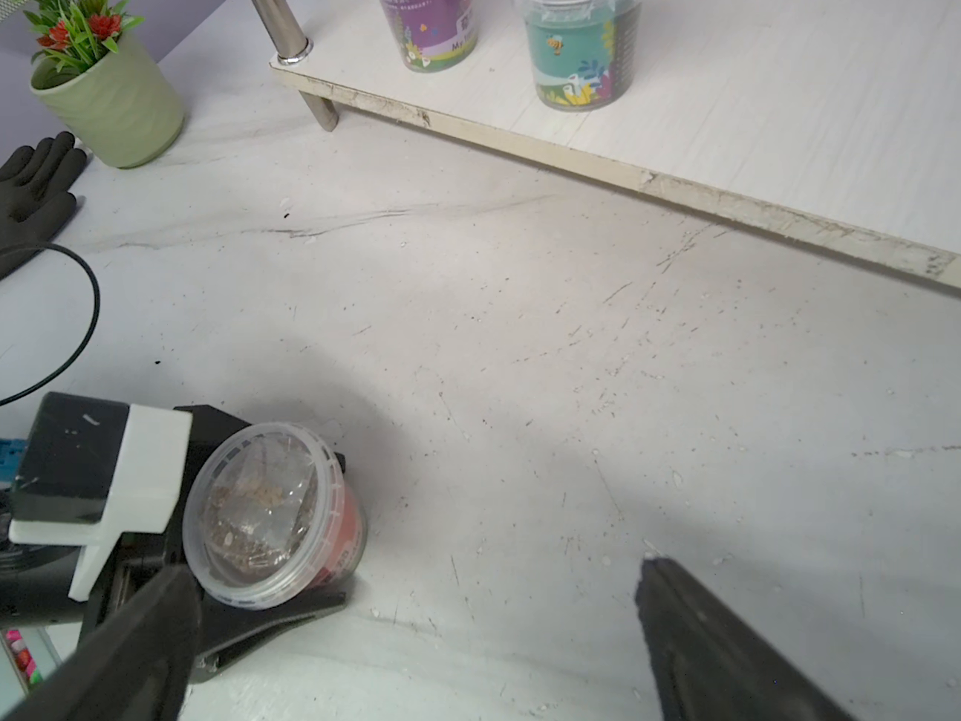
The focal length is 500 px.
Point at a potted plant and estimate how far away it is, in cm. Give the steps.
Position in the image: (97, 81)
Opposite edges: (39, 98), (125, 11)
Size in the image = √((125 − 39)² + (98 − 11)²) = 122 px
Actual size ≈ 10.3 cm
Depth = focal length × actual size / size in the image = 500 × 10.3 / 122 = 42.2 cm
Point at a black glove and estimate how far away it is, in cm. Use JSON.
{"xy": [23, 205], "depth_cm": 49.0}
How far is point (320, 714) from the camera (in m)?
0.222
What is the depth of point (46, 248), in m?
0.464
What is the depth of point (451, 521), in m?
0.248
